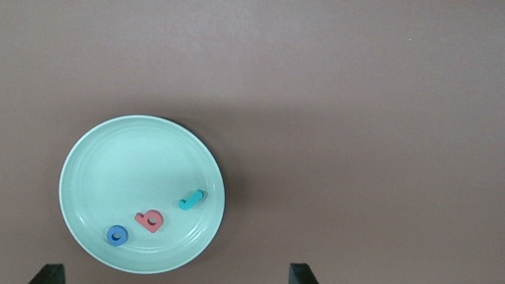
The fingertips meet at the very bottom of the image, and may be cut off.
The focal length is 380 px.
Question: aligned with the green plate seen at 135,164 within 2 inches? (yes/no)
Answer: no

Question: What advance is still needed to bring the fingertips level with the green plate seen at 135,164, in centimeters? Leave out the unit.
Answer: 30.0

